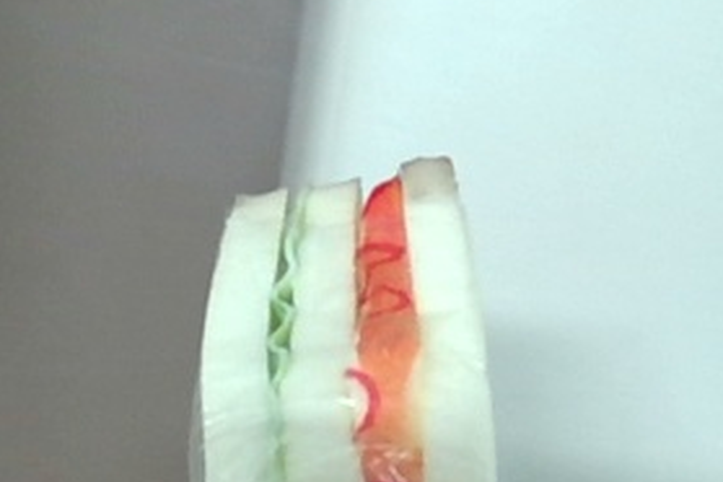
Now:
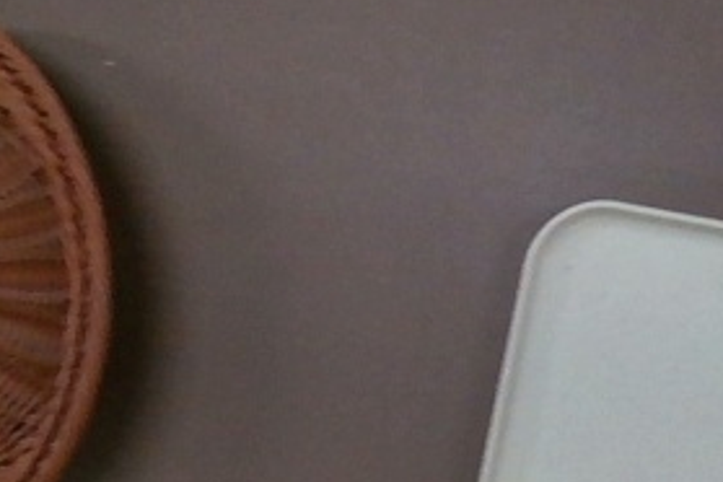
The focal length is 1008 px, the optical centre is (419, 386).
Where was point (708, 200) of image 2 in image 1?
out of view
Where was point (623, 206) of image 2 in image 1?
out of view
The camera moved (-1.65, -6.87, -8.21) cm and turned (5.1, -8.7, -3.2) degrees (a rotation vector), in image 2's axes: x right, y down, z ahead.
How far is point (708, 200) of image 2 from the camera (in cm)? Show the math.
Match in image 1: out of view, so can't triangulate
Estimated depth ~ 43.8 cm
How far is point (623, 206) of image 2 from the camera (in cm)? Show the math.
Match in image 1: out of view, so can't triangulate
Estimated depth ~ 44.0 cm
